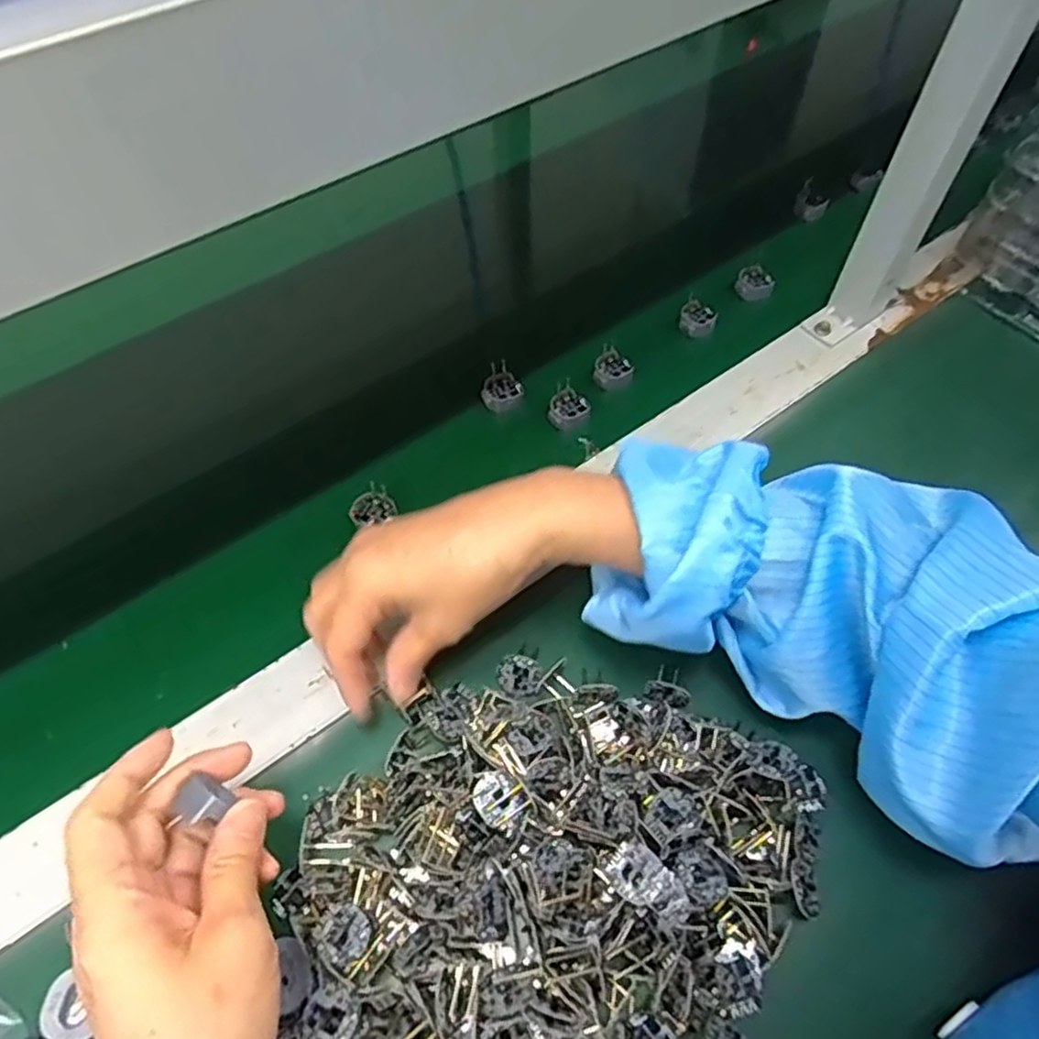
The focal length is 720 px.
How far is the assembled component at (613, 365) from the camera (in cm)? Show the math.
Opposite edges: (598, 356), (628, 383)
Real size ≈ 3.0 cm
Size in the image = √((628 - 598)² + (383 - 356)²) = 40 px
Distance from the camera = focal length · real size / size in the image = 720 · 3.0 / 40 = 54.0 cm
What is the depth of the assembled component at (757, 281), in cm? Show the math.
Opposite edges: (734, 283), (775, 283)
Real size ≈ 3.3 cm
Size in the image = 775 - 734 = 41 px
Distance from the camera = focal length · real size / size in the image = 720 · 3.3 / 41 = 58.0 cm
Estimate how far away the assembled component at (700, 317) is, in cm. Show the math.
Opposite edges: (680, 309), (713, 330)
Real size ≈ 3.0 cm
Size in the image = √((713 - 680)² + (330 - 309)²) = 39 px
Distance from the camera = focal length · real size / size in the image = 720 · 3.0 / 39 = 55.4 cm
